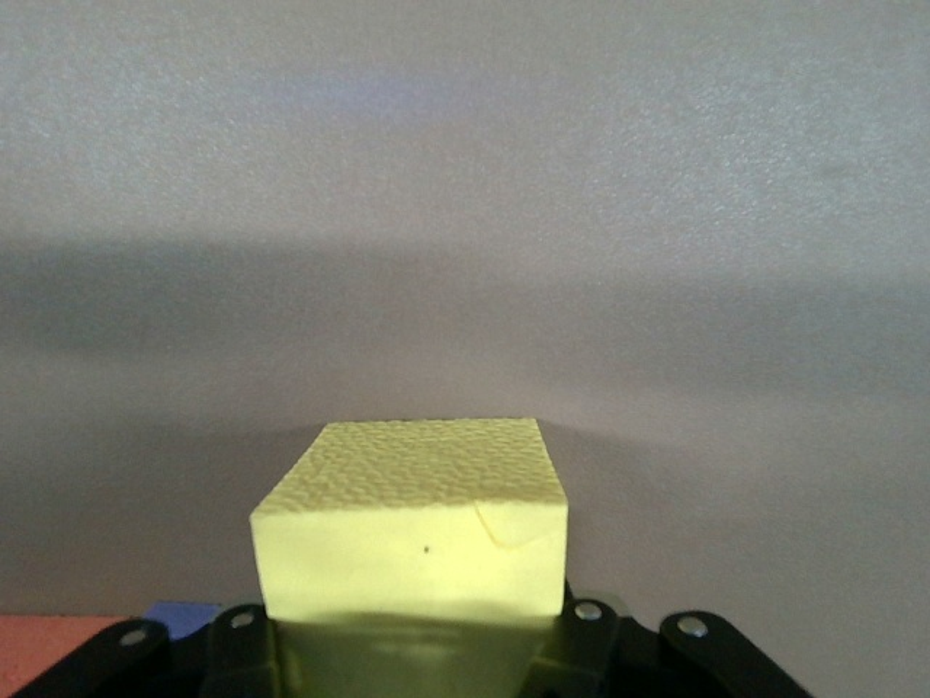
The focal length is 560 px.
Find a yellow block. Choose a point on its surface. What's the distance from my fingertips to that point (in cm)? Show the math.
Where the fingertips would meet: pixel (431, 556), depth: about 16.4 cm
Yellow block: pixel (438, 516), depth: about 10.2 cm
Ahead = object depth - fingertip depth = 10.2 - 16.4 = -6.2 cm
Right of the fingertips: about 0.5 cm
Down from the fingertips: about -3.0 cm
Distance = sqrt(ahead^2 + right^2 + down^2) = sqrt((-6.2)^2 + 0.5^2 + (-3.0)^2) = 6.9 cm
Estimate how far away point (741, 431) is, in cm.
16.3
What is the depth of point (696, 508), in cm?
16.9
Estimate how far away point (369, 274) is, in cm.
15.4
